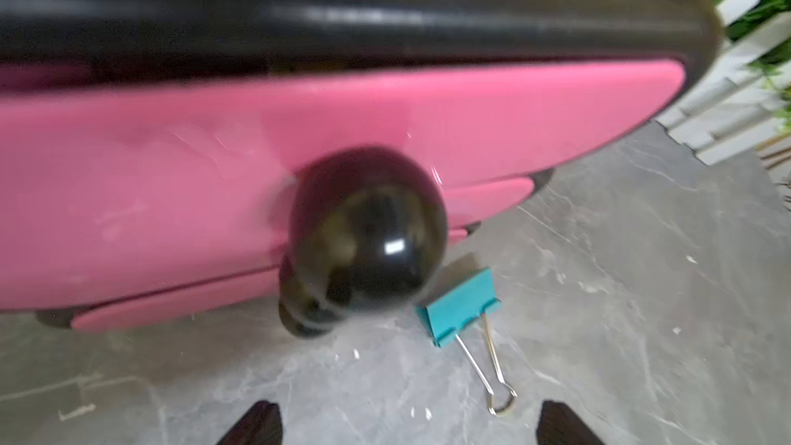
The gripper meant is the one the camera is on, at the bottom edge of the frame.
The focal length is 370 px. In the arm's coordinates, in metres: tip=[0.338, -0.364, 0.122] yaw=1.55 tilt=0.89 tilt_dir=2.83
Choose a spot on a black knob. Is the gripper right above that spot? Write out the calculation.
Black knob: pixel (370, 230)
Where the gripper would land: (333, 393)
Offset right in the picture ≈ -0.022 m (measured parallel to the ground, though from here the point appears right of the landing spot)
Offset up in the picture ≈ 0.032 m
Picture right, in the arm's axes = (cos(yaw), sin(yaw)) = (cos(1.55), sin(1.55)) = (0.021, 1.000)
Picture up, in the arm's axes = (-sin(yaw), cos(yaw)) = (-1.000, 0.021)
Move = offset right × picture right + offset up × picture up = -0.022 × (0.021, 1.000) + 0.032 × (-1.000, 0.021) = (-0.032, -0.021) m
New position = tip + move = (0.338, -0.364) + (-0.032, -0.021) = (0.306, -0.385) m
Distance to move = √((-0.032)² + (-0.021)²) = 0.038 m
Lined up (within 0.02 m)? 0.038 ≥ 0.02, so no
